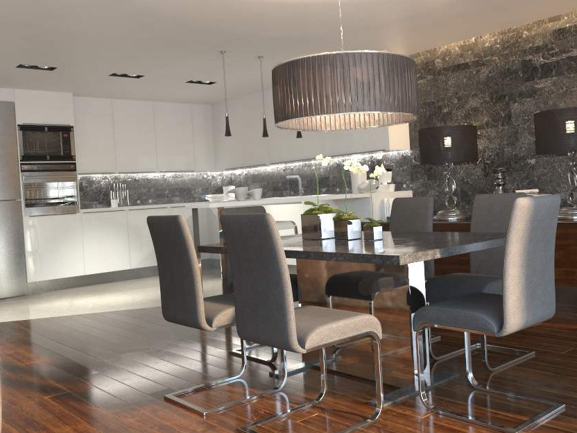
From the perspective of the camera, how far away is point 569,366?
3.26 m

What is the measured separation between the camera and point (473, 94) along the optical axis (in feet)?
20.5

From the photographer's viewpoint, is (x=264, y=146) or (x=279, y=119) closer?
(x=279, y=119)

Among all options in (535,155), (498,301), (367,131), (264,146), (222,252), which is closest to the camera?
(498,301)

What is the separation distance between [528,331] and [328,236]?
1649mm

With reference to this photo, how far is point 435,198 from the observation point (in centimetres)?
673

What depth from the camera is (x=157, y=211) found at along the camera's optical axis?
875 centimetres

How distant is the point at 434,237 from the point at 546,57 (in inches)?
131

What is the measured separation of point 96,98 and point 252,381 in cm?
612

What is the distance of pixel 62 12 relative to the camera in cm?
471

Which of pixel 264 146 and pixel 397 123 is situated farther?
pixel 264 146

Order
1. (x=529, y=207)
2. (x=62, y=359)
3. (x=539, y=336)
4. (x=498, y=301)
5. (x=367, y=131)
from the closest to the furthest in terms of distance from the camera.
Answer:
(x=529, y=207)
(x=498, y=301)
(x=539, y=336)
(x=62, y=359)
(x=367, y=131)

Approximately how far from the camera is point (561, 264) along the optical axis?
4879 mm

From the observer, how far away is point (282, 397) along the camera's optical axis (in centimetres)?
315

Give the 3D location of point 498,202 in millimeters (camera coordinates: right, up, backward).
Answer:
(1292, 83, -3659)

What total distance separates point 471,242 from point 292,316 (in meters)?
0.95

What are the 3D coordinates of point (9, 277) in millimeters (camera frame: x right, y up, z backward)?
(-3314, -729, -7580)

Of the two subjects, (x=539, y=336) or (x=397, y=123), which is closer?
(x=397, y=123)

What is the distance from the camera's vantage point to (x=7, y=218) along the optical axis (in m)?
7.57

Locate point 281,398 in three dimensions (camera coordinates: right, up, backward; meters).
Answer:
(-0.03, -0.92, -3.13)

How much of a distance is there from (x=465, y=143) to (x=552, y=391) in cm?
340

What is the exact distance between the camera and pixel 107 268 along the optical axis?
8.31 meters

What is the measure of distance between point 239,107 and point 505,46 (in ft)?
13.8
